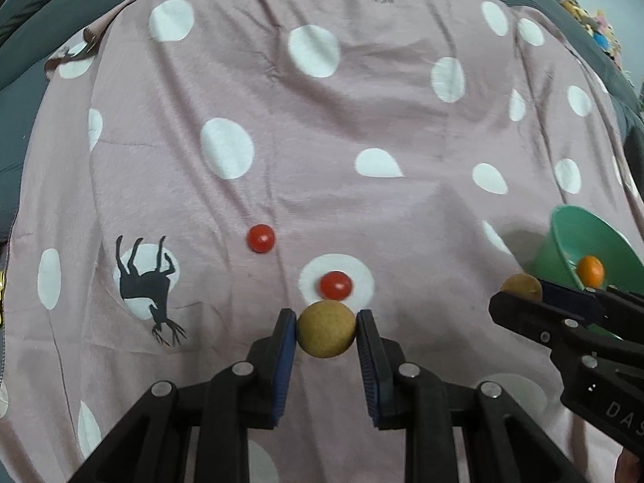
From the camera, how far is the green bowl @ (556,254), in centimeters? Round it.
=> 18
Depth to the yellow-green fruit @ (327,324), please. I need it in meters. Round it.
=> 0.11
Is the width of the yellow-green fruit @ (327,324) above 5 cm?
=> No.
